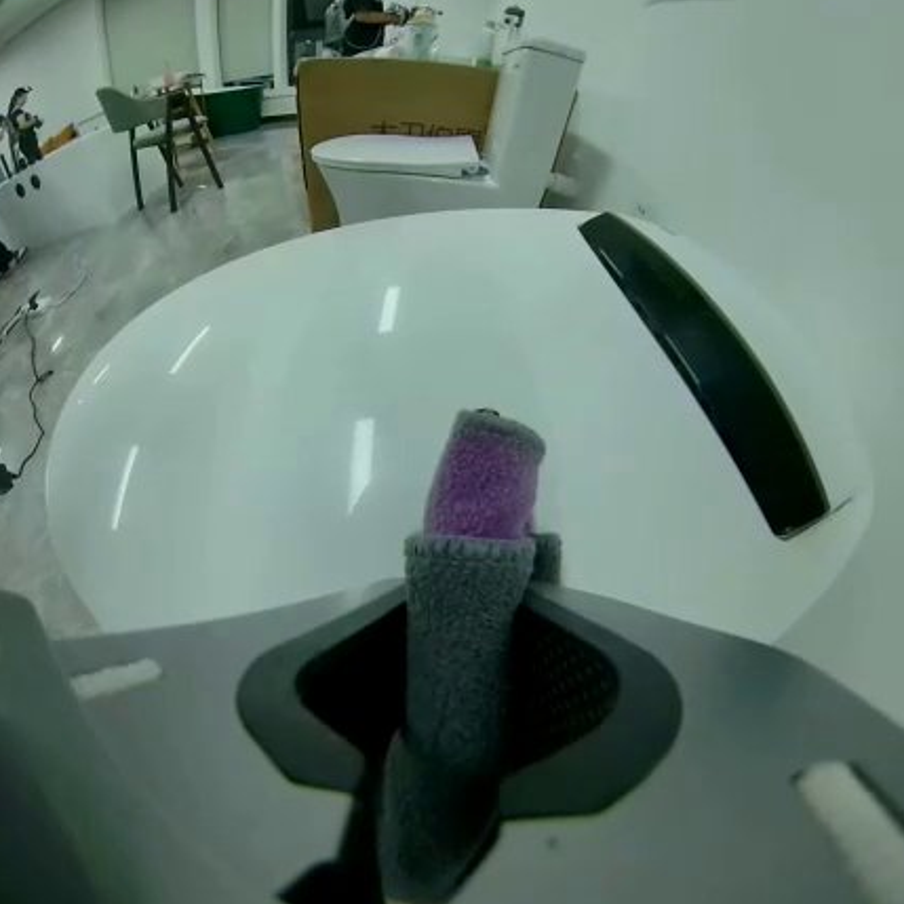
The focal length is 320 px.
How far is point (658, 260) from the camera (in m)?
0.209
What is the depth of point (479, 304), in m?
0.206
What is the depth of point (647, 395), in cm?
16.7
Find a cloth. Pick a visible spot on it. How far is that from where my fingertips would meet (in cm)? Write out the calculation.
Where the fingertips would meet: at (444, 571), depth ≈ 10.7 cm
Cloth: at (487, 475), depth ≈ 9.1 cm
Forward = object depth − fingertip depth = 9.1 − 10.7 = -1.6 cm
Right of the fingertips ≈ 1.4 cm
Down from the fingertips ≈ -3.8 cm
Total distance = √(forward² + right² + down²) = √((-1.6)² + 1.4² + (-3.8)²) = 4.4 cm
